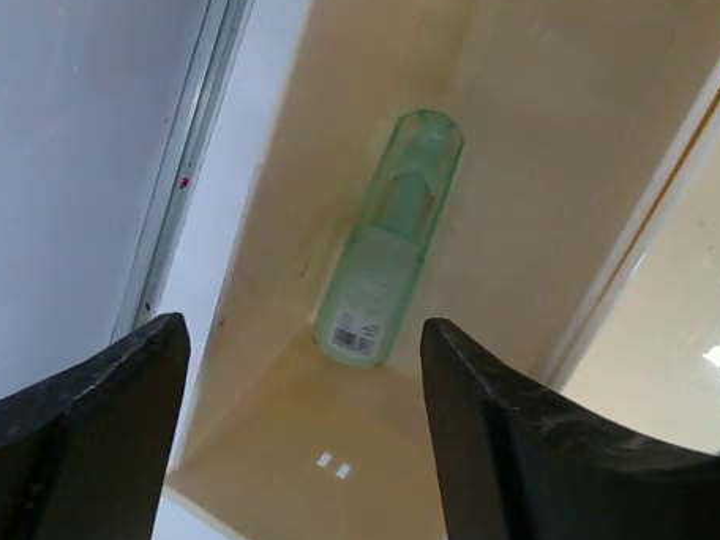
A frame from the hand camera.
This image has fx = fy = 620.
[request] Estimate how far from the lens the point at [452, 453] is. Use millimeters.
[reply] The range from the camera to the point at [452, 453] is 119 millimeters.
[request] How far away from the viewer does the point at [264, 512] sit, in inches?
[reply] The estimated depth of the point at [264, 512] from the camera is 6.7 inches.
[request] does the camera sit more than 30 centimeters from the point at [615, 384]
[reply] no
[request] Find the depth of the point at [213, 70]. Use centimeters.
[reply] Measured from the camera, the point at [213, 70] is 26.5 centimeters away.
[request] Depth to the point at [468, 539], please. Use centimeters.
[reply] The depth of the point at [468, 539] is 10.6 centimeters.
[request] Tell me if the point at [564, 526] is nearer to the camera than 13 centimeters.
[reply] yes
